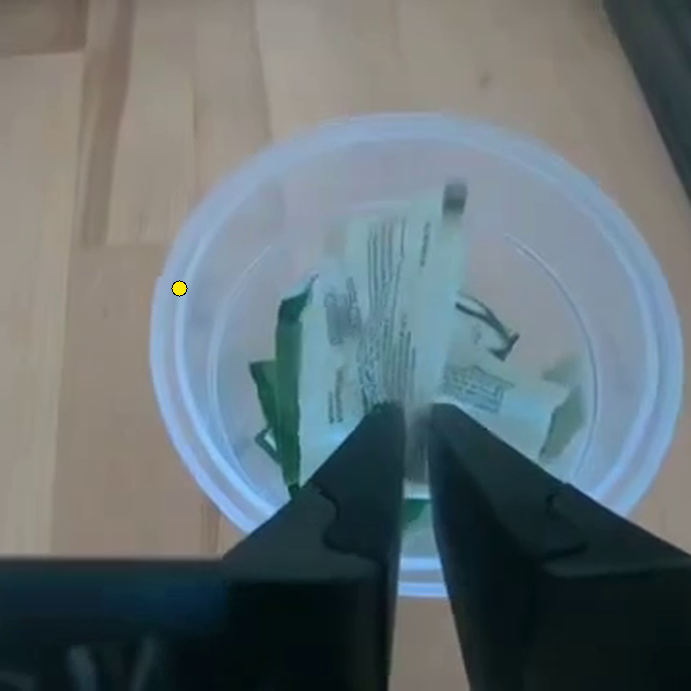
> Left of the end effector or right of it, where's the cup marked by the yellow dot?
left
